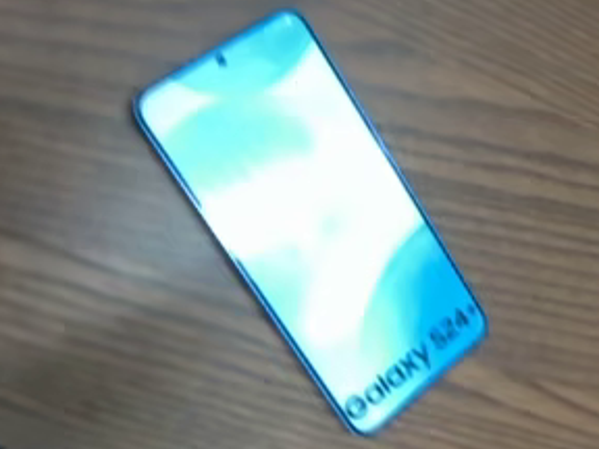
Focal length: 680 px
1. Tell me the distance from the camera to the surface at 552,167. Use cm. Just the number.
30.4
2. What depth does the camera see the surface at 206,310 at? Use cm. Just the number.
25.3
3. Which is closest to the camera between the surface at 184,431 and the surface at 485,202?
surface at 184,431
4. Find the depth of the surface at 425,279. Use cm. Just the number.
27.2
